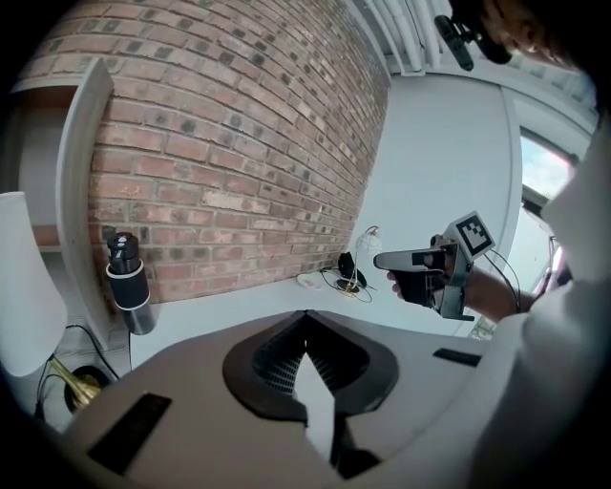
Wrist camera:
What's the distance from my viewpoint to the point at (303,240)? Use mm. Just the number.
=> 734
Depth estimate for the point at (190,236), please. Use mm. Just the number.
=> 354
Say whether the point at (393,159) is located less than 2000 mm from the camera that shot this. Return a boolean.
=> True
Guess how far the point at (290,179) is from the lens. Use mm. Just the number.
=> 537
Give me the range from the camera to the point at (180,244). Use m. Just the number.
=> 0.340
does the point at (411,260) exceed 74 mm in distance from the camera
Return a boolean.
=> True
